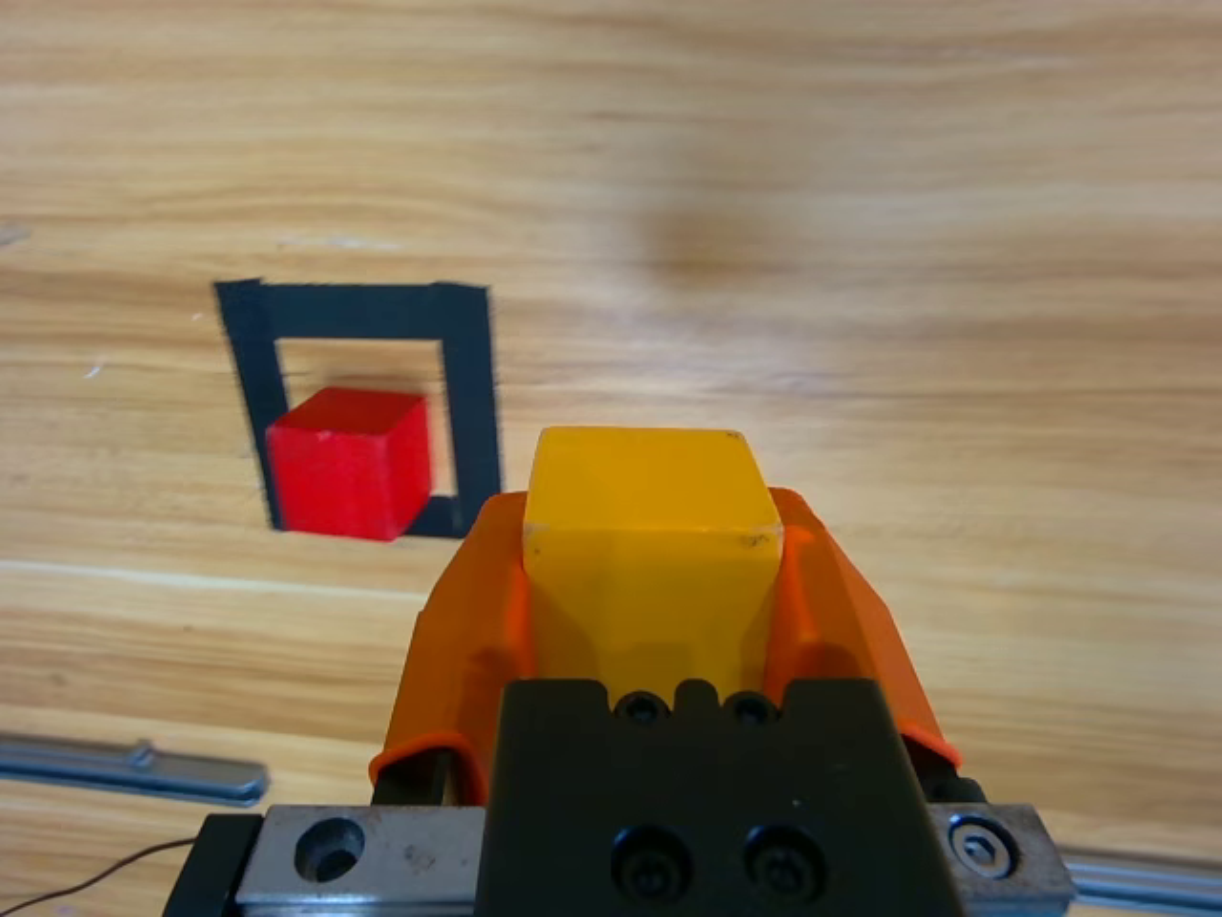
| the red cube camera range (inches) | 9.6 |
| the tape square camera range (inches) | 10.5 |
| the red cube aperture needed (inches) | 2.2 |
